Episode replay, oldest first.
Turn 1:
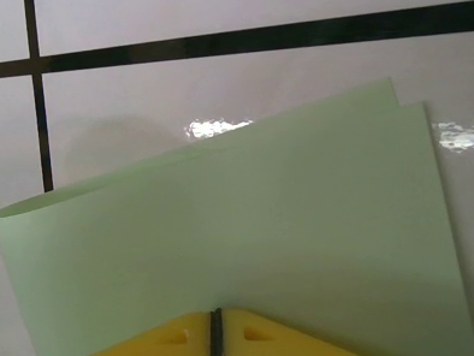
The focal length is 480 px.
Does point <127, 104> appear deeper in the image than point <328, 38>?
Yes
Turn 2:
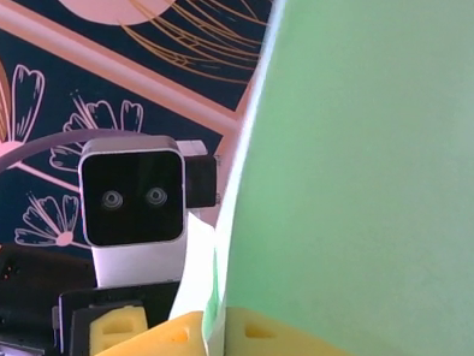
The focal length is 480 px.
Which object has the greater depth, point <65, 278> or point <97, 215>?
Point <65, 278>
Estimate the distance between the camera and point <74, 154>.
Around 71.3 centimetres
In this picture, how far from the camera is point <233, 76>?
Around 76.4 centimetres
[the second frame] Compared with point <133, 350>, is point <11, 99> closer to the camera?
No
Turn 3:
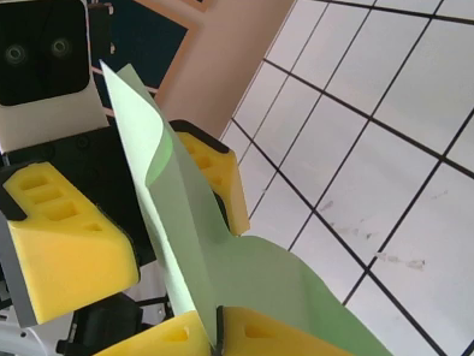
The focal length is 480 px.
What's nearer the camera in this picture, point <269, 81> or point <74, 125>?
Point <74, 125>
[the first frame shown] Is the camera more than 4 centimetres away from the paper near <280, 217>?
Yes
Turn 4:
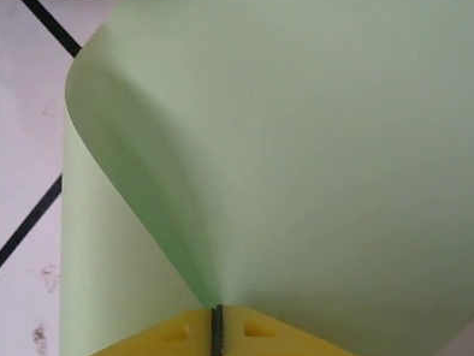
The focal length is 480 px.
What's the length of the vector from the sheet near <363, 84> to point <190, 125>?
Around 3.7 centimetres
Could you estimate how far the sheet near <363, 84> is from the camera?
Around 9.4 centimetres
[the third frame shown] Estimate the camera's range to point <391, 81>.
Around 43.0 centimetres
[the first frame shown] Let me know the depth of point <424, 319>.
Around 7.5 centimetres
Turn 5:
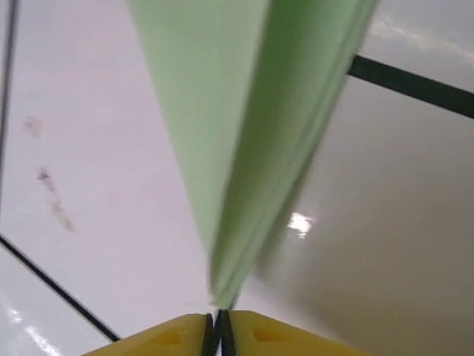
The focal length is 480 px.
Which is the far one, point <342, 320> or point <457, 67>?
Point <342, 320>
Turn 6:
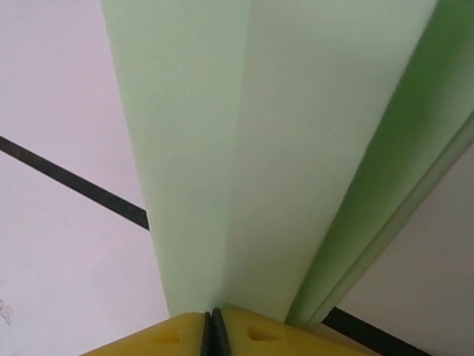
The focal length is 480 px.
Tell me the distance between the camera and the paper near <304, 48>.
Around 7.4 centimetres
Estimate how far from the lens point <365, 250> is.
Around 7.7 centimetres
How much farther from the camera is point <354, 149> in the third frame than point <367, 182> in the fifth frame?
34.8 centimetres
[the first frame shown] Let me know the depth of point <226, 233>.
Around 8.9 centimetres
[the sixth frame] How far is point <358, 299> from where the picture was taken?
Around 7.9 centimetres
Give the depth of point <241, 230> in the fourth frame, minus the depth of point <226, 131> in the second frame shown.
-67.9 centimetres
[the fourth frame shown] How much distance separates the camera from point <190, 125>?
Around 10.4 centimetres
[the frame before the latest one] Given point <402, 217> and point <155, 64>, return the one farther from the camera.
Point <155, 64>
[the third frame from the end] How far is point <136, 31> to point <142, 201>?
Around 3.9 centimetres
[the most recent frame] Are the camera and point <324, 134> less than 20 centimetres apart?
Yes
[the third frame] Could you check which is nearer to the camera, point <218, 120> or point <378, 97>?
Point <378, 97>
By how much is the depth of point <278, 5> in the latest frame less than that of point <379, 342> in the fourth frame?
2.2 centimetres
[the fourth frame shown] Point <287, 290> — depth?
Around 9.9 centimetres
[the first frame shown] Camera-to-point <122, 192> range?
Around 9.7 centimetres
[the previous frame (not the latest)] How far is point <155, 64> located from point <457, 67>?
Around 6.8 centimetres
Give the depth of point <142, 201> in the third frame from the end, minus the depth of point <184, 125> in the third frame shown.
-10.0 centimetres
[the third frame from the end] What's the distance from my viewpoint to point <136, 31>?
Around 10.7 centimetres
